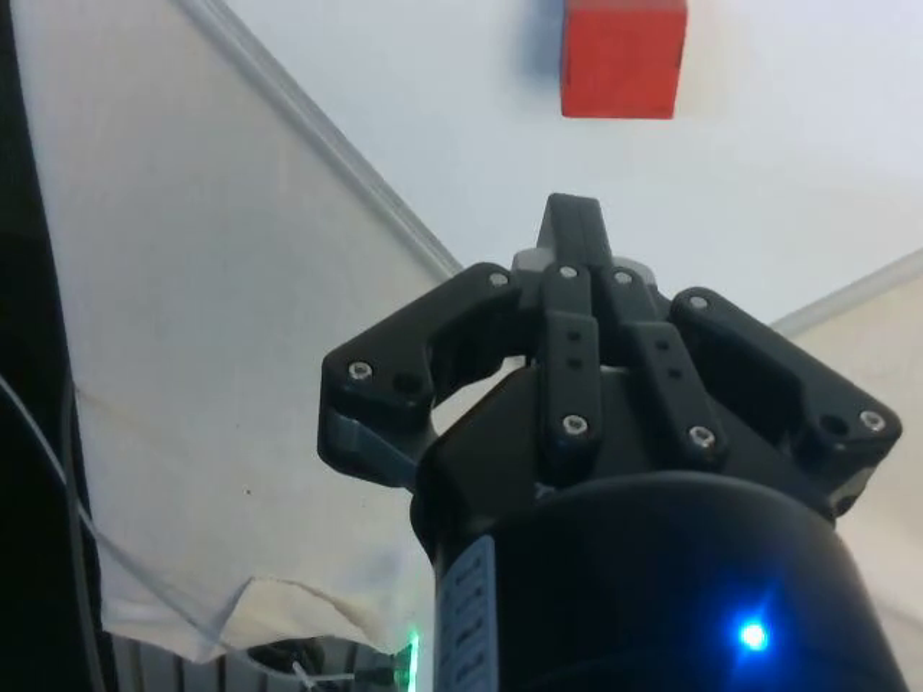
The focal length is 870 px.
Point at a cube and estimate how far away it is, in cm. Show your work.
Position in the image: (623, 59)
Edge pixels: (564, 59), (681, 59)
Size in pixels = 681 - 564 = 117 px
True size: about 4.8 cm
Distance = focal length * true size / size in pixels = 870 * 4.8 / 117 = 35.7 cm
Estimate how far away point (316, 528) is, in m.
0.692
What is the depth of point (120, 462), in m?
0.651
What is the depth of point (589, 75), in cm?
37.8
